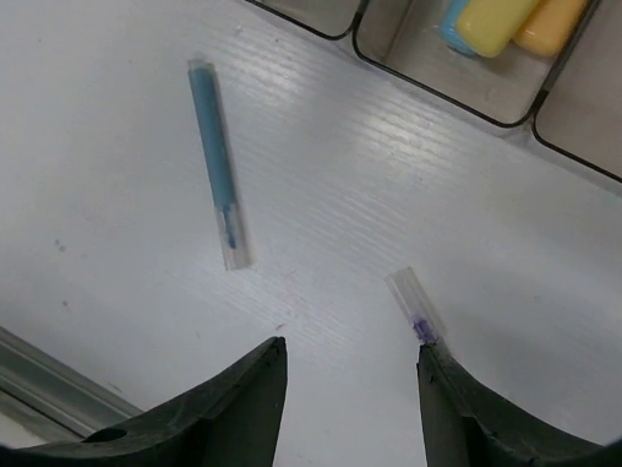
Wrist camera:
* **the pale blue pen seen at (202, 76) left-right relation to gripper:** Left
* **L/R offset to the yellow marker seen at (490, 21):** Right by 0.06 m
